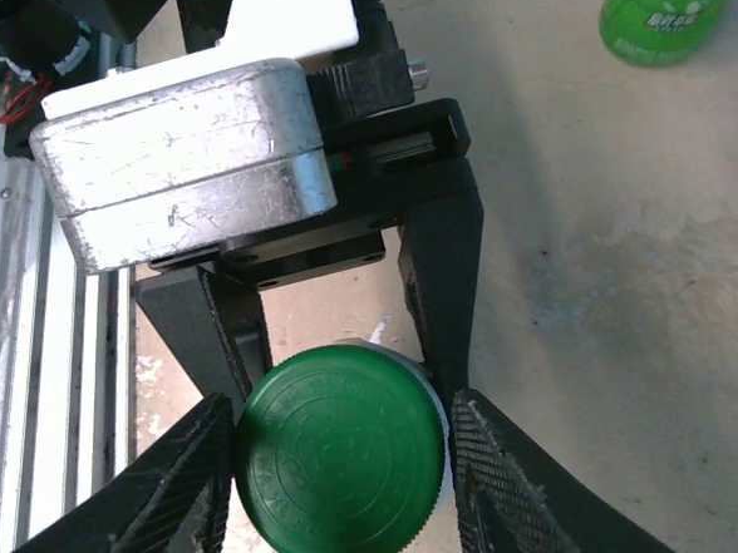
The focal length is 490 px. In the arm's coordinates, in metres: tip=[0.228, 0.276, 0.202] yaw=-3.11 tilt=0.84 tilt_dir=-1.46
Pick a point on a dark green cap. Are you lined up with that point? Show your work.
Dark green cap: at (339, 447)
Where the gripper would land, going straight down: (344, 416)
Offset right in the image ≈ 0.000 m
Offset up in the image ≈ -0.006 m
Image right, in the arm's axes = (cos(yaw), sin(yaw)) = (cos(-3.11), sin(-3.11)) = (-1.000, -0.032)
Image up, in the arm's axes = (-sin(yaw), cos(yaw)) = (0.032, -1.000)
Move = offset right * image right + offset up * image up = 0.000 * (-1.000, -0.032) + (-0.006) * (0.032, -1.000) = (0.000, 0.006) m
Target = tip + move = (0.228, 0.276) + (0.000, 0.006) = (0.228, 0.282) m
Distance to move = sqrt(0.000^2 + 0.006^2) = 0.006 m
Lined up (within 0.02 m)? 0.006 < 0.02, so yes
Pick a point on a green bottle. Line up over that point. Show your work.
Green bottle: at (668, 1)
Where the gripper would land, going straight down: (344, 416)
Offset right in the image ≈ 0.179 m
Offset up in the image ≈ 0.232 m
Image right, in the arm's axes = (cos(yaw), sin(yaw)) = (cos(-3.11), sin(-3.11)) = (-1.000, -0.032)
Image up, in the arm's axes = (-sin(yaw), cos(yaw)) = (0.032, -1.000)
Move = offset right * image right + offset up * image up = 0.179 * (-1.000, -0.032) + 0.232 * (0.032, -1.000) = (-0.172, -0.238) m
Target = tip + move = (0.228, 0.276) + (-0.172, -0.238) = (0.056, 0.038) m
Distance to move = sqrt((-0.172)^2 + (-0.238)^2) = 0.294 m
Already lined up (within 0.02 m)? 0.294 >= 0.02, so no
